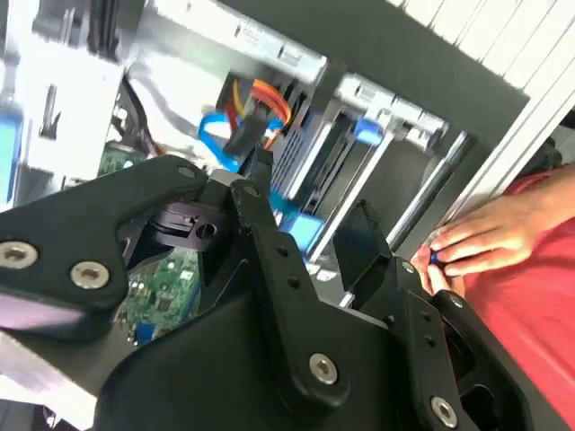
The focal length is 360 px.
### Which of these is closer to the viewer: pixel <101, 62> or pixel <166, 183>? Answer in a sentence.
Depth-wise, of pixel <101, 62> and pixel <166, 183>, the nearer is pixel <166, 183>.

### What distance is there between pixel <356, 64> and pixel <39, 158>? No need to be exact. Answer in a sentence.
Pixel <356, 64> and pixel <39, 158> sit about 6in from each other.

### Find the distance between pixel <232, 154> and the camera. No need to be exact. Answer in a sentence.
Relative to the camera, pixel <232, 154> sits at a depth of 7in.

